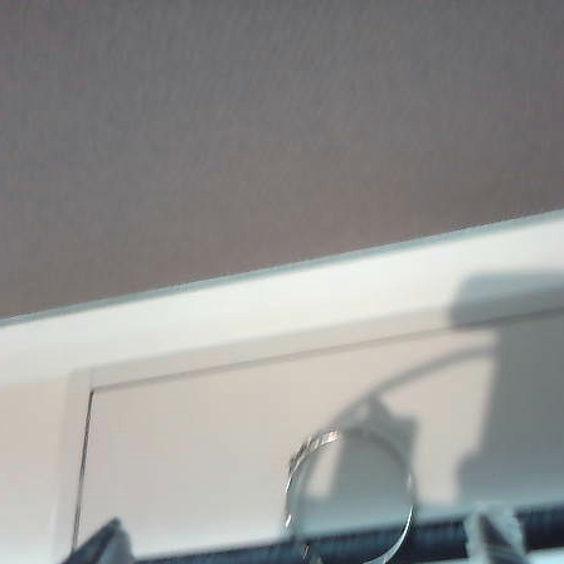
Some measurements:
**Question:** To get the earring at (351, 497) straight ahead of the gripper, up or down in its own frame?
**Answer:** down

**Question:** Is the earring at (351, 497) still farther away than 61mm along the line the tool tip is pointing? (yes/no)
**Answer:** yes

